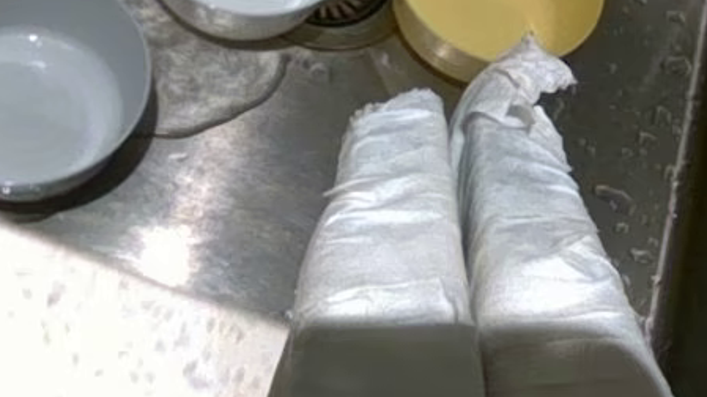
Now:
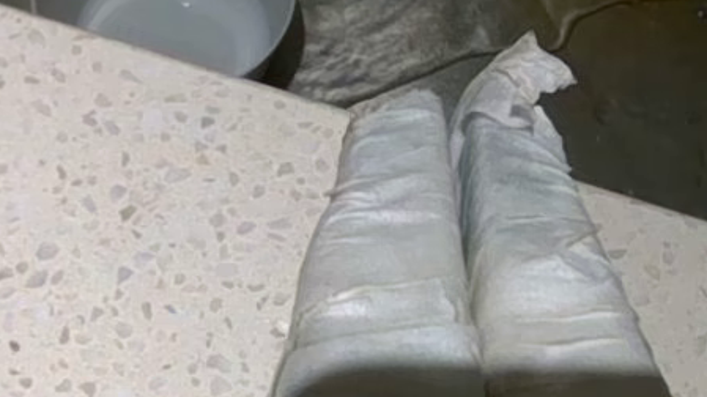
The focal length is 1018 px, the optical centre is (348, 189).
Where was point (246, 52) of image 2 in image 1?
[99, 129]
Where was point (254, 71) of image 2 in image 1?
[104, 153]
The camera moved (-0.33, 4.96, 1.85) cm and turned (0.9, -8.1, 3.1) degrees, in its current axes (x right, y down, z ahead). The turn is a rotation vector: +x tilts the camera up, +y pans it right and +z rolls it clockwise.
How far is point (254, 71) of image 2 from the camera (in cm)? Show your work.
Same point in image 1: (104, 153)
Lens distortion: small
Without the rotation = (104, 153) rotated by (-0.9, 8.1, -3.1) degrees = (251, 179)
Disparity in y = 179 - 71 = 108 px
Pixels from centre = 179 - 189 = -10 px
Depth = (focal length * move down - pixels from centre * move ahead) / disparity = (1018 * 4.96 - (-10) * 1.85) / 108 = (5049.28 - (-18.5)) / 108 = 5067.78 / 108 = 46.9 cm
